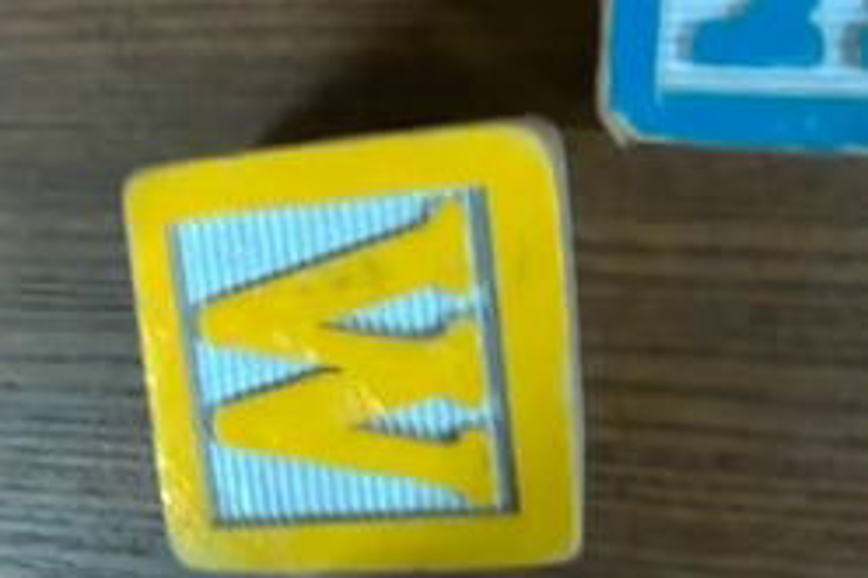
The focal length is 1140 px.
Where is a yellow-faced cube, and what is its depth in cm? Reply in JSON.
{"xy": [351, 264], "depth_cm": 7.6}
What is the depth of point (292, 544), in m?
0.082
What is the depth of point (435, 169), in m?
0.074
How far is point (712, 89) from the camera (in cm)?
6.9
